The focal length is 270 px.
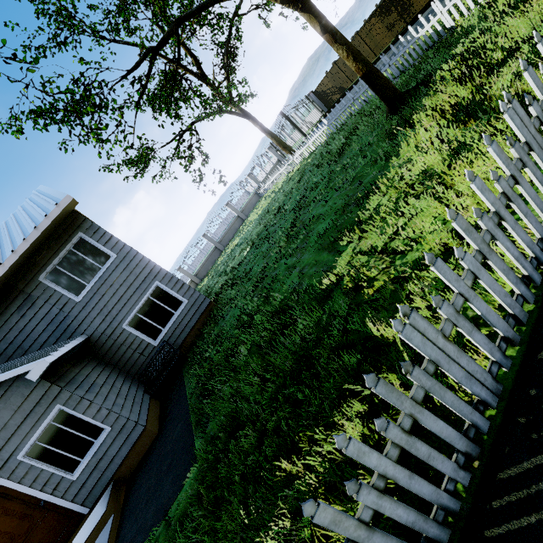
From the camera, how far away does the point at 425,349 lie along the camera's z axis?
174cm

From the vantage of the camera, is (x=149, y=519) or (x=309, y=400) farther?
(x=149, y=519)

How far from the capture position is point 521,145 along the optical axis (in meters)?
2.23

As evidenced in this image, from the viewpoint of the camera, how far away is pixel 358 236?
4980 mm

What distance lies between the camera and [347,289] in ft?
13.3

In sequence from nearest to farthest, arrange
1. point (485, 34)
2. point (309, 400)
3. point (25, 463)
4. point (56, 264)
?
point (309, 400), point (485, 34), point (25, 463), point (56, 264)

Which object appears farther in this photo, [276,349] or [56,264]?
[56,264]

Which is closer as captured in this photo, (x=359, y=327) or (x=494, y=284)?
(x=494, y=284)

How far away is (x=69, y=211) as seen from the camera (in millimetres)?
9219

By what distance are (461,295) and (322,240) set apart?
4.35 m

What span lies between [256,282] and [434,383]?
6.76m

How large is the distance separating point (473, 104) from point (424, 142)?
32.8 inches

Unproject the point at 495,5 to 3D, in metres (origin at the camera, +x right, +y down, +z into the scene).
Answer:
(5.15, -6.12, 6.25)

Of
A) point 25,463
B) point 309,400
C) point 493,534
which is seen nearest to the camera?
point 493,534

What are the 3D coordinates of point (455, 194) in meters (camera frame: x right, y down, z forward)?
(2.26, -0.94, 3.34)

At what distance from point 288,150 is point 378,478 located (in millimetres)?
20985

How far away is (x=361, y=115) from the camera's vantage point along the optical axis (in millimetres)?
10586

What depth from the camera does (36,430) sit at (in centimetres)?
642

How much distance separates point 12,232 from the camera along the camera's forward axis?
33.3 ft

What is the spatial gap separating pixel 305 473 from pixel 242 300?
5856 millimetres

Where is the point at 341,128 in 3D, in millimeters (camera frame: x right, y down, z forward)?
(3192, -6520, 12383)

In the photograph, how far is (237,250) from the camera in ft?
50.1

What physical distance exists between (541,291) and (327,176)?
786cm
